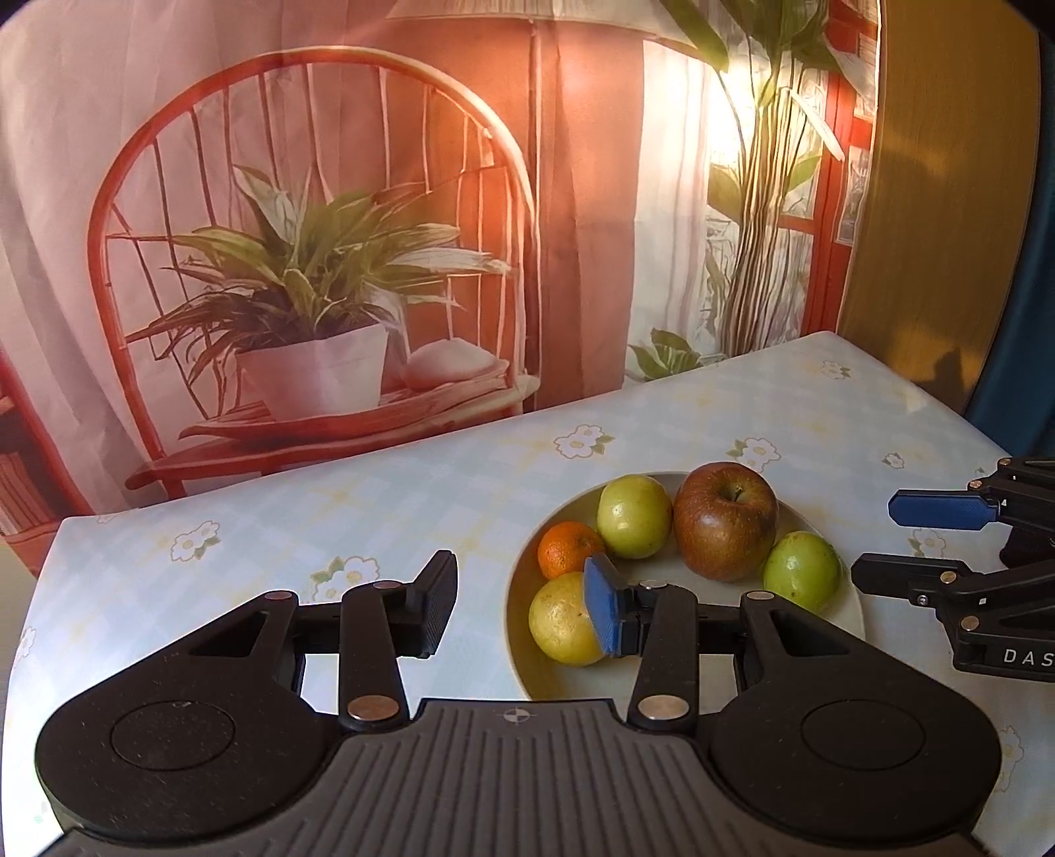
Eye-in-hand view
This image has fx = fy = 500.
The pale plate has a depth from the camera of 22.2 cm.
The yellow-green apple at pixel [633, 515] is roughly 4.2 cm across.
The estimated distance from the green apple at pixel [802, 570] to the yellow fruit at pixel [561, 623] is 12.7 cm.
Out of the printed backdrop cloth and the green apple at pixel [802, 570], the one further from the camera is the printed backdrop cloth.
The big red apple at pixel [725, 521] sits 23.4 cm from the camera.
